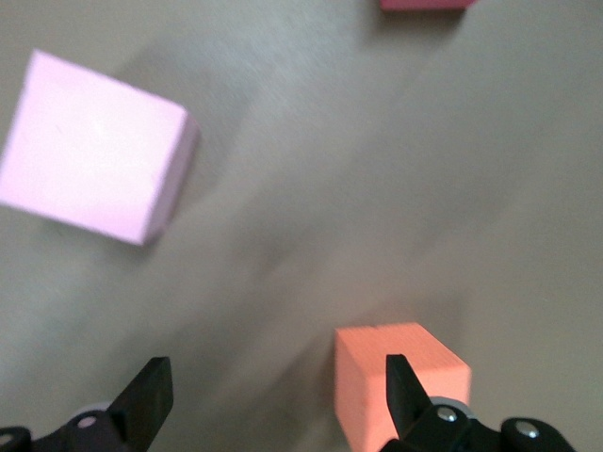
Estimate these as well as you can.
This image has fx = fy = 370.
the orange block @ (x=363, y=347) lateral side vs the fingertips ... Right.
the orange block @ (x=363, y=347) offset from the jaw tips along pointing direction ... 55 millimeters.
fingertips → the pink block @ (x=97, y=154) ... 118 millimeters.
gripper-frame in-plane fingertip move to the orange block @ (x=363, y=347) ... 48 millimeters to the right; 20 millimeters down.
